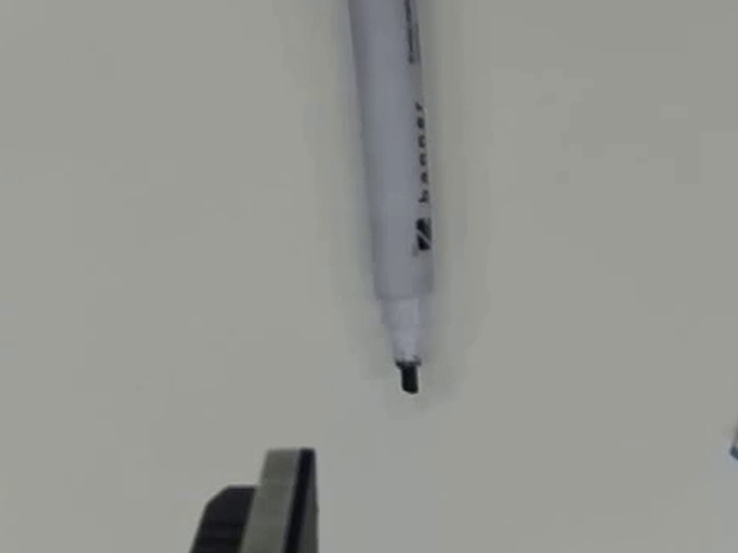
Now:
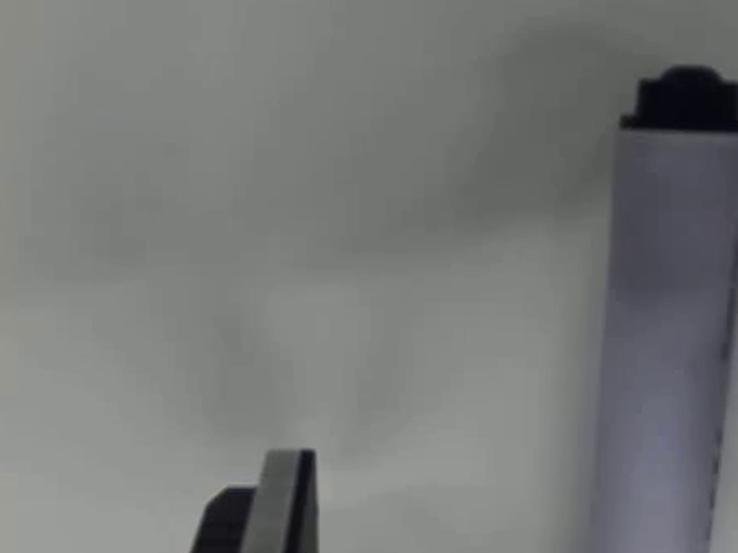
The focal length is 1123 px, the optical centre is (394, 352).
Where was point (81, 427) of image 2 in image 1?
[100, 167]
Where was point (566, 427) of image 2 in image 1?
[355, 126]
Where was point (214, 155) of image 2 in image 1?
[151, 5]
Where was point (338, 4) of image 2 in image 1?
out of view
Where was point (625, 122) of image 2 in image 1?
out of view
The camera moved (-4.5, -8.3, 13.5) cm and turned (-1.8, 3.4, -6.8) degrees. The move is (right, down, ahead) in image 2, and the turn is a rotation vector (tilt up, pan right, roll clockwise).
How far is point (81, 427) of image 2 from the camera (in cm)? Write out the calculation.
Match in image 1: (100, 167)
Lens distortion: small
Without the rotation = (100, 167) rotated by (1.8, -3.4, 6.8) degrees = (53, 89)
Parallax in y = 89 - 427 = -338 px
Pixels from centre = 89 - 352 = -263 px
Depth = (focal length * move down - pixels from centre * move ahead) / parallax = (1123 * (-8.3) - (-263) * 13.5) / (-338) = (-9320.9 - (-3550.5)) / (-338) = -5770.4 / (-338) = 17.1 cm
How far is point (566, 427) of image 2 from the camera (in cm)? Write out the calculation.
Match in image 1: (355, 126)
Lens distortion: small
Without the rotation = (355, 126) rotated by (1.8, -3.4, 6.8) degrees = (317, 81)
Parallax in y = 81 - 427 = -346 px
Pixels from centre = 81 - 352 = -271 px
Depth = (focal length * move down - pixels from centre * move ahead) / parallax = (1123 * (-8.3) - (-271) * 13.5) / (-346) = (-9320.9 - (-3658.5)) / (-346) = -5662.4 / (-346) = 16.4 cm
